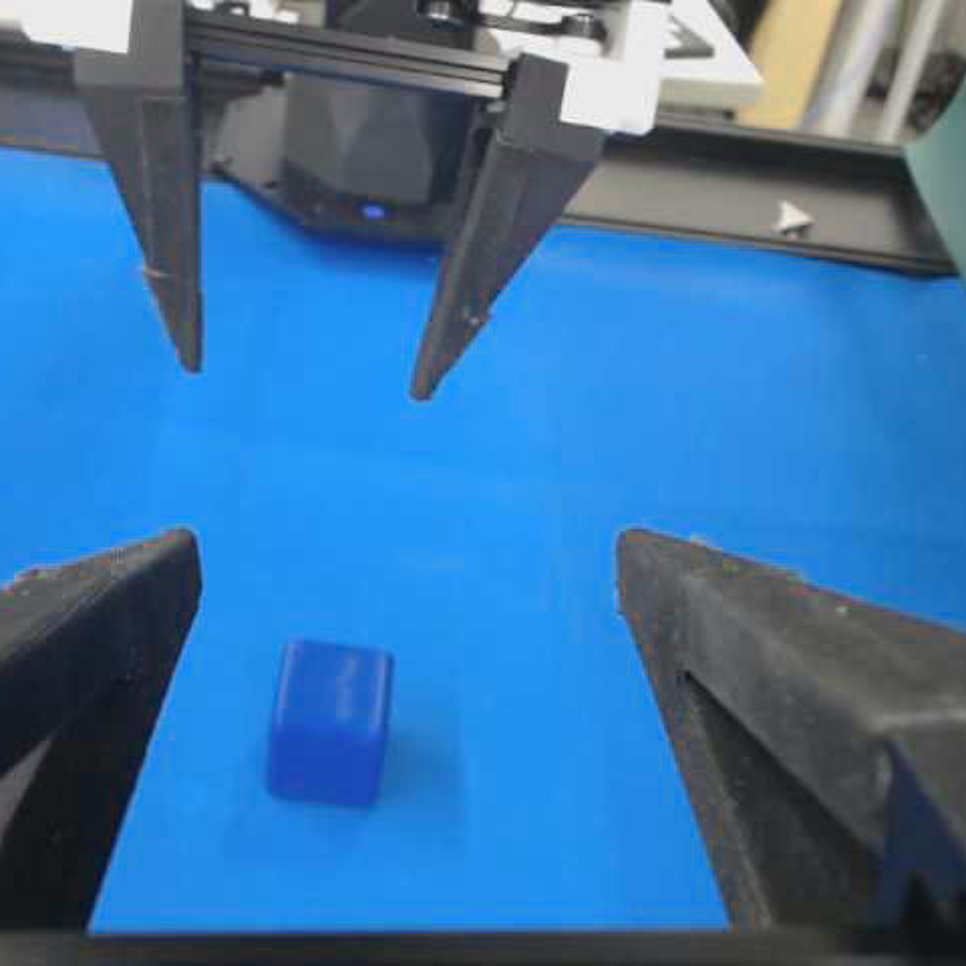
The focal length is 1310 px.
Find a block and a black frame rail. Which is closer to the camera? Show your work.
Block: at (329, 723), depth ≈ 42.2 cm
Black frame rail: at (715, 198), depth ≈ 82.4 cm
Compare the depths: 42.2 < 82.4
Closer to the camera: block
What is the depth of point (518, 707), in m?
0.496
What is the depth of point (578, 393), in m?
0.651
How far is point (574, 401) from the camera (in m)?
0.645
